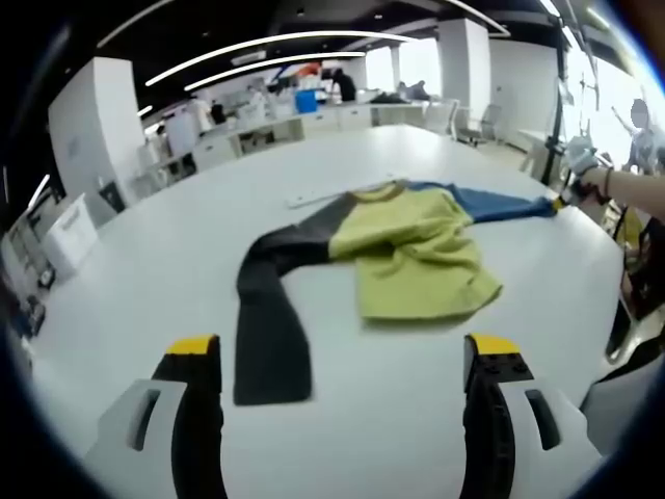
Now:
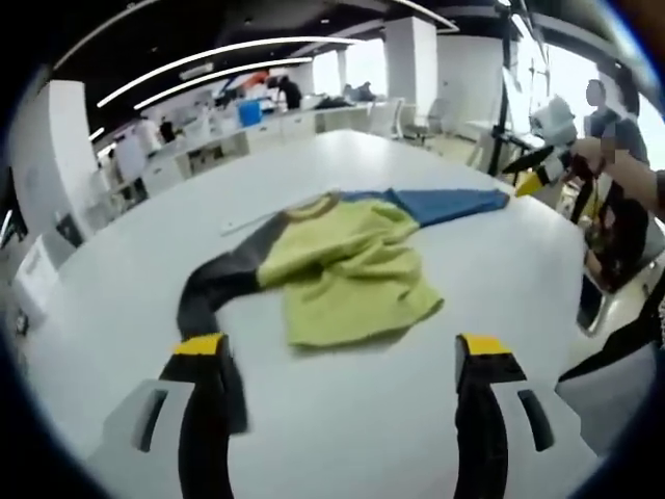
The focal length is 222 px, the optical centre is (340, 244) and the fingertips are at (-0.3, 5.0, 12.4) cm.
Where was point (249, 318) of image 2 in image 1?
[319, 287]
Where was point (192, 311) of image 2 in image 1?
[255, 275]
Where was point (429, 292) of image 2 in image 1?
[490, 281]
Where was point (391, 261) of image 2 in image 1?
[459, 249]
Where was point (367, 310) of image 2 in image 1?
[436, 291]
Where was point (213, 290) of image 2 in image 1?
[280, 257]
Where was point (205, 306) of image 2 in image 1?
[270, 270]
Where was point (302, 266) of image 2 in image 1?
[375, 243]
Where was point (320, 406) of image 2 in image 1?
[387, 380]
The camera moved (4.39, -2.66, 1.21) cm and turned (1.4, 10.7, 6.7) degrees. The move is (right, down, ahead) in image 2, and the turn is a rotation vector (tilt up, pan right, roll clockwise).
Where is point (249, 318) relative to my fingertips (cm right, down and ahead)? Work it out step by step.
In image 1: (319, 287)
Lens distortion: too large to triangulate
Depth ≈ 25.9 cm
Right of the camera ≈ -11.7 cm
Down from the camera ≈ 9.6 cm
Offset = (right, down, depth) − fingertips = (-11.7, 9.6, 25.9) − (-0.3, 5.0, 12.4) = (-11.4, 4.6, 13.5) cm
If I closed now, would that point be between the fingertips? no
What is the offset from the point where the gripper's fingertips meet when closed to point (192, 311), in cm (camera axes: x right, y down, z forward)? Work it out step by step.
In image 1: (255, 275)
Lens distortion: too large to triangulate
Depth ≈ 24.8 cm
Right of the camera ≈ -20.5 cm
Down from the camera ≈ 9.3 cm
Offset = (right, down, depth) − fingertips = (-20.5, 9.3, 24.8) − (-0.3, 5.0, 12.4) = (-20.2, 4.3, 12.4) cm
If I closed now, would that point be between the fingertips? no
